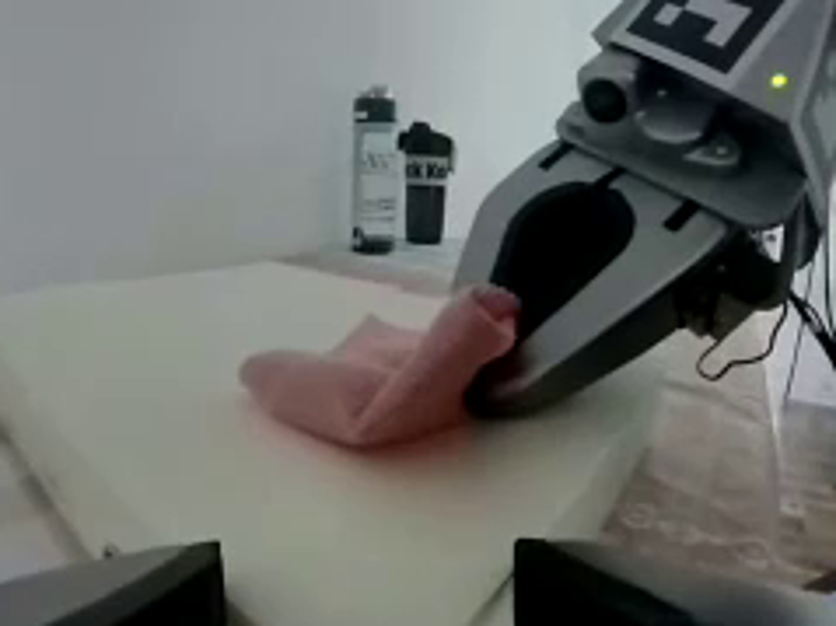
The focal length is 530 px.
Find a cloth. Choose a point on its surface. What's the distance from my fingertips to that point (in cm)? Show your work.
Where the fingertips would meet: pixel (410, 520), depth ≈ 11.0 cm
Cloth: pixel (365, 386), depth ≈ 16.3 cm
Forward = object depth − fingertip depth = 16.3 − 11.0 = 5.3 cm
Right of the fingertips ≈ -1.1 cm
Down from the fingertips ≈ -1.9 cm
Total distance = √(forward² + right² + down²) = √(5.3² + (-1.1)² + (-1.9)²) = 5.7 cm
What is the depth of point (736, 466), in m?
0.243
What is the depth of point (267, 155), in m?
0.765
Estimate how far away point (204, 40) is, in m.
0.648
